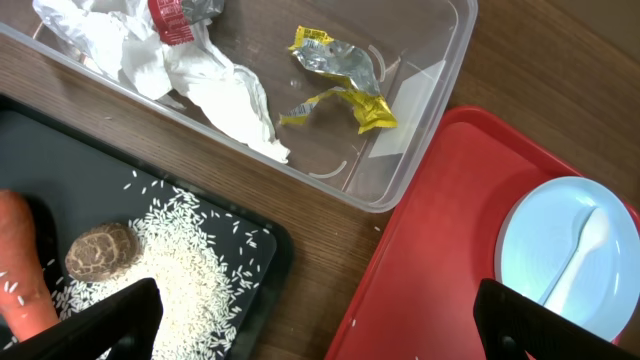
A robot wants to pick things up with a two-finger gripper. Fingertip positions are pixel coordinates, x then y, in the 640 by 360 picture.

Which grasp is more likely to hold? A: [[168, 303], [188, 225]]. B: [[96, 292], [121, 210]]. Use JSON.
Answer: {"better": "B", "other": "slips"}

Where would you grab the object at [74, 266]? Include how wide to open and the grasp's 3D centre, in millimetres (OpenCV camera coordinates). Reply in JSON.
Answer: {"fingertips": [[104, 301], [122, 203]], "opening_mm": 77, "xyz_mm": [-165, 56, 256]}

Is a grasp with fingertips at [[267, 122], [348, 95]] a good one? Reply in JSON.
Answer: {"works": false, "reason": "blocked"}

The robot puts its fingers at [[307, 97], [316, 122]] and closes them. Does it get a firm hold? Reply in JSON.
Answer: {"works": true}

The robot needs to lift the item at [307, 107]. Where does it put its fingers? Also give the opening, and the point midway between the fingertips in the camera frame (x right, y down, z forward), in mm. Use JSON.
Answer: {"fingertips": [[303, 94], [317, 126]], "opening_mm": 31, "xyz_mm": [-9, -62, 286]}

